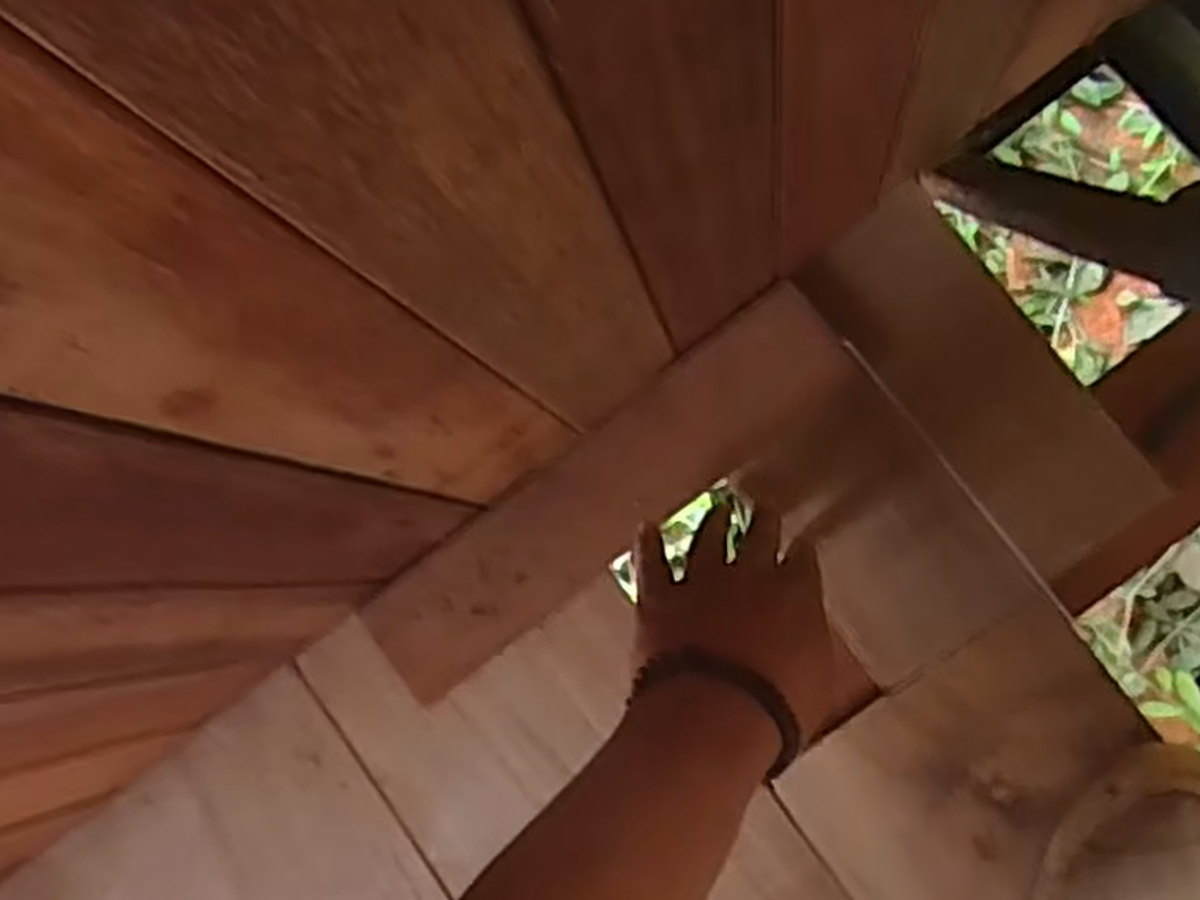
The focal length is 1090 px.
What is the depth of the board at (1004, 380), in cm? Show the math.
Edges: (856, 225), (1114, 536)
True size ≈ 21.3 cm
Size in pixels = √((1114 − 856)² + (536 − 225)²) = 404 px
Depth = focal length × true size / size in pixels = 1090 × 21.3 / 404 = 57.5 cm
